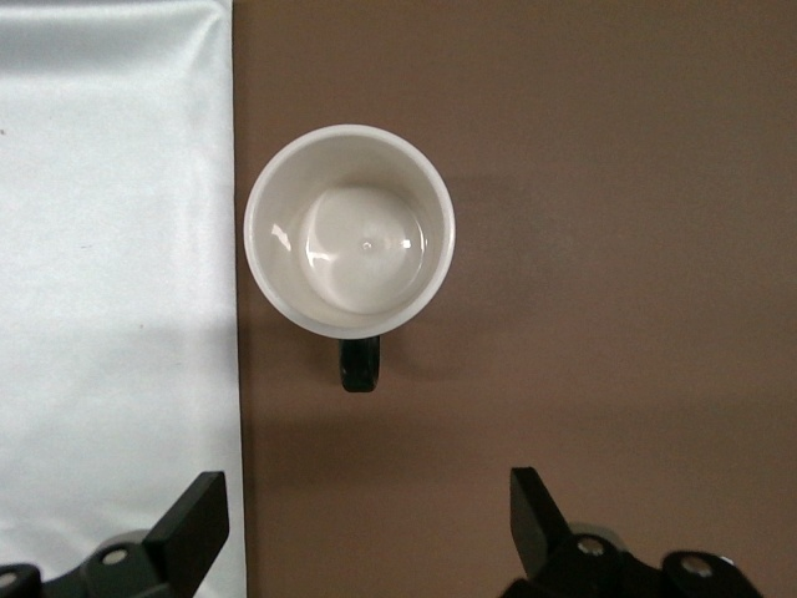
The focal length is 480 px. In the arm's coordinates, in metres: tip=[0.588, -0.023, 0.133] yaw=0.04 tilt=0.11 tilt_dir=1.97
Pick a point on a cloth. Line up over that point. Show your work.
Cloth: pixel (112, 287)
Going straight down, the gripper lands at: (390, 391)
Offset right in the picture ~ -0.175 m
Offset up in the picture ~ 0.069 m
Picture right, in the arm's axes = (cos(yaw), sin(yaw)) = (cos(0.04), sin(0.04)) = (0.999, 0.040)
Picture up, in the arm's axes = (-sin(yaw), cos(yaw)) = (-0.040, 0.999)
Move = offset right * picture right + offset up * picture up = -0.175 * (0.999, 0.040) + 0.069 * (-0.040, 0.999) = (-0.178, 0.062) m
Goal = tip + move = (0.588, -0.023) + (-0.178, 0.062) = (0.410, 0.039) m
Length of the move = sqrt((-0.178)**2 + 0.062**2) = 0.188 m
Already lined up (within 0.02 m)? 0.188 >= 0.02, so no
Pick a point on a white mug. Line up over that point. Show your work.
White mug: pixel (349, 234)
Going straight down, the gripper lands at: (390, 391)
Offset right in the picture ~ -0.024 m
Offset up in the picture ~ 0.099 m
Picture right, in the arm's axes = (cos(yaw), sin(yaw)) = (cos(0.04), sin(0.04)) = (0.999, 0.040)
Picture up, in the arm's axes = (-sin(yaw), cos(yaw)) = (-0.040, 0.999)
Move = offset right * picture right + offset up * picture up = -0.024 * (0.999, 0.040) + 0.099 * (-0.040, 0.999) = (-0.028, 0.098) m
Goal = tip + move = (0.588, -0.023) + (-0.028, 0.098) = (0.560, 0.075) m
Length of the move = sqrt((-0.028)**2 + 0.098**2) = 0.102 m
Already lined up (within 0.02 m)? 0.102 >= 0.02, so no
